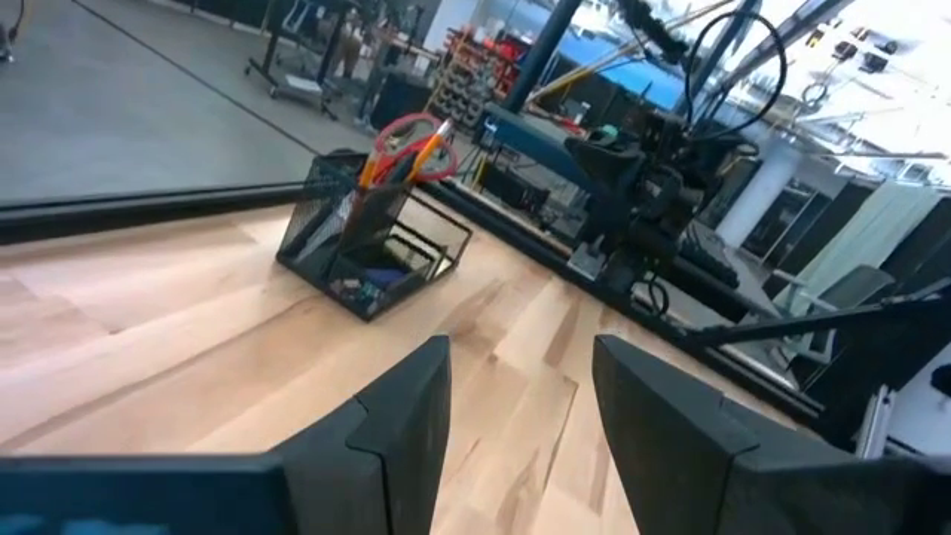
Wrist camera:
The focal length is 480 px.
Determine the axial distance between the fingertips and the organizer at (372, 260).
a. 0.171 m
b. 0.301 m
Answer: b
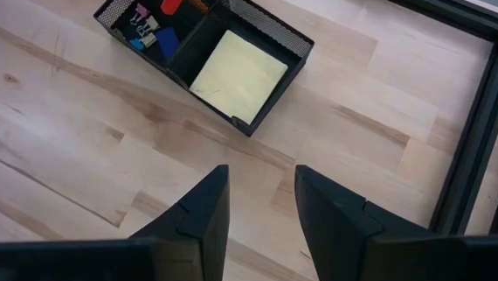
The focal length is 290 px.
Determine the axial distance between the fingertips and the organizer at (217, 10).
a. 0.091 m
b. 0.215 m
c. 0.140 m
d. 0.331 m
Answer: b
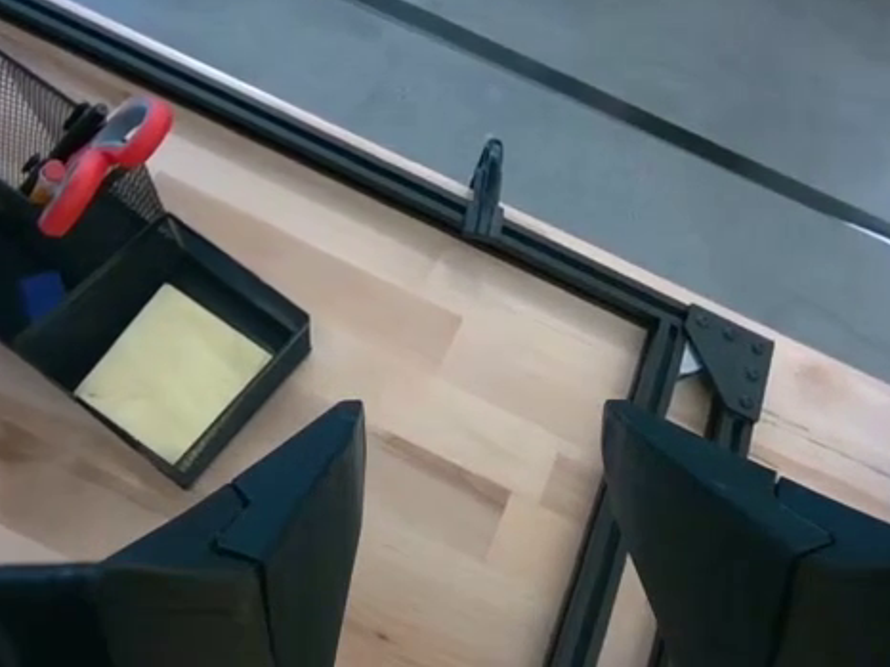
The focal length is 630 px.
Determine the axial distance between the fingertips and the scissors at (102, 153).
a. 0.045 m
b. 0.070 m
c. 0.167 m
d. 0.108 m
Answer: c
